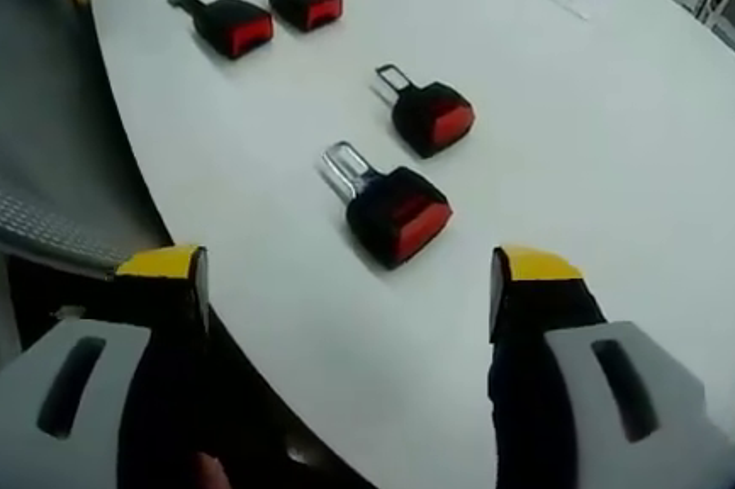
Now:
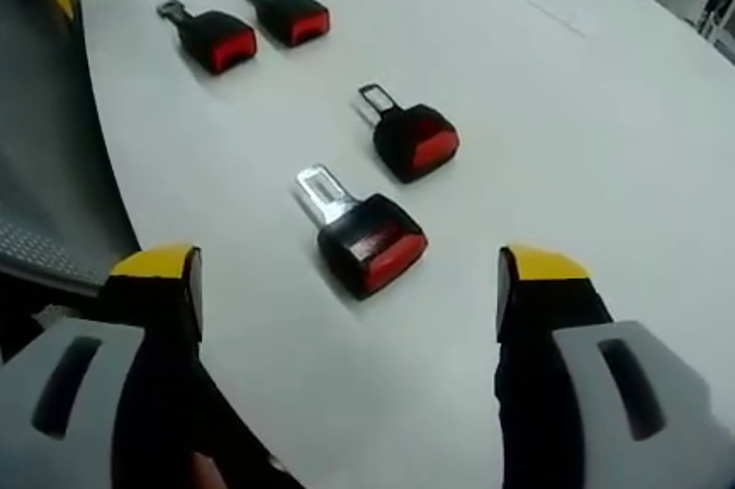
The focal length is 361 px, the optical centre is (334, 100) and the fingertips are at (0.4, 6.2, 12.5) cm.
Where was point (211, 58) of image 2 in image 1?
[228, 43]
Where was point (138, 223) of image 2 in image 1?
[162, 203]
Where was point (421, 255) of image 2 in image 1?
[447, 224]
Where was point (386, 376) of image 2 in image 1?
[418, 343]
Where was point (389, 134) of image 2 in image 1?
[407, 112]
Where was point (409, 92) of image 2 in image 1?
[422, 72]
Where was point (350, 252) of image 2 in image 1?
[379, 223]
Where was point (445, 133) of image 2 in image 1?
[461, 109]
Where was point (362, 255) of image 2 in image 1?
[391, 225]
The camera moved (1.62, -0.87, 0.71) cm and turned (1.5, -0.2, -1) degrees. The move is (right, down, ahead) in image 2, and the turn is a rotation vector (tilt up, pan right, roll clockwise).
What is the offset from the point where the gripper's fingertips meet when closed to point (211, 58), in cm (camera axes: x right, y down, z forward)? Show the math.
Match in image 1: (228, 43)
Lens distortion: too large to triangulate
Estimated depth ≈ 29.9 cm
Right of the camera ≈ -10.7 cm
Down from the camera ≈ -3.7 cm
From the fingertips = (right, down, depth) − fingertips = (-10.7, -3.7, 29.9) − (0.4, 6.2, 12.5) = (-11.1, -9.9, 17.4) cm
Between the fingers? no
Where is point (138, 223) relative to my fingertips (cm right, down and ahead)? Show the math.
Match in image 1: (162, 203)
Lens distortion: too large to triangulate
Estimated depth ≈ 20.0 cm
Right of the camera ≈ -12.7 cm
Down from the camera ≈ 8.0 cm
From the fingertips = (right, down, depth) − fingertips = (-12.7, 8.0, 20.0) − (0.4, 6.2, 12.5) = (-13.1, 1.8, 7.5) cm
Between the fingers? no
